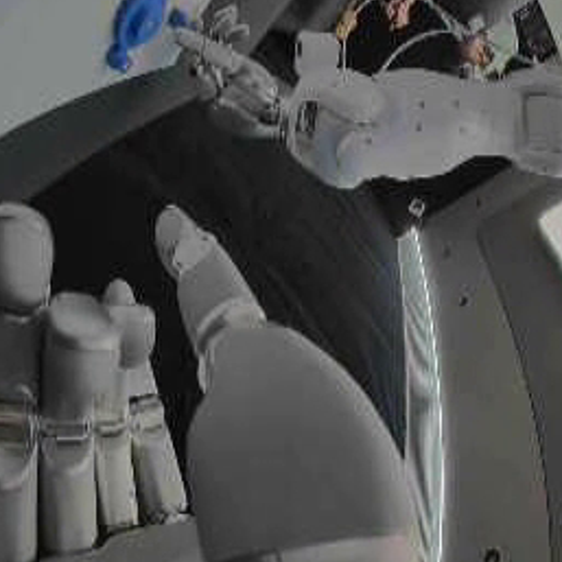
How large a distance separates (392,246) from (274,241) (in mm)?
1826

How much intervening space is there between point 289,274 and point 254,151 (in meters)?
0.52

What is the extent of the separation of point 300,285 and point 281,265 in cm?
11.2

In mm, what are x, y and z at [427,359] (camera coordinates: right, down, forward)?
(931, 346, 1760)

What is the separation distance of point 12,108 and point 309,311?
1.10m

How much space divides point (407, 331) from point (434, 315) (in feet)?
0.75

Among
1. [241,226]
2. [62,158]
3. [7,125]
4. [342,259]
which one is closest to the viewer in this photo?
[7,125]

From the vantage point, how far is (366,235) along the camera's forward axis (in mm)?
2145

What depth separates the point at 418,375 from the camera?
1.71 meters

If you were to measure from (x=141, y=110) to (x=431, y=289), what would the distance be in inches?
90.89

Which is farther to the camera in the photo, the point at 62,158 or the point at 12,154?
the point at 62,158

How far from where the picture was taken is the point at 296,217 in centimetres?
141.8

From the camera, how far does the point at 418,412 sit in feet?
4.97

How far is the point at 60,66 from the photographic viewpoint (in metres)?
0.17

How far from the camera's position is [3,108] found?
137 mm

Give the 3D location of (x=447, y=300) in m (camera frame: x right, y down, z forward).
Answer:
(1.227, 0.068, 2.071)

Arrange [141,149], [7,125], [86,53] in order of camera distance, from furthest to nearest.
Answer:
[141,149] > [86,53] > [7,125]

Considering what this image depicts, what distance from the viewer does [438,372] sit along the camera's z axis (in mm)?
1671

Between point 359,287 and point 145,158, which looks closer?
point 145,158

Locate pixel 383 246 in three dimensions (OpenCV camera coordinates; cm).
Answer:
(84.4, -24.3, 242.9)

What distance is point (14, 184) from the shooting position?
0.21 metres

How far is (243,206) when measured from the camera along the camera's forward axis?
3.705 feet

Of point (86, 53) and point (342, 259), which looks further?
point (342, 259)
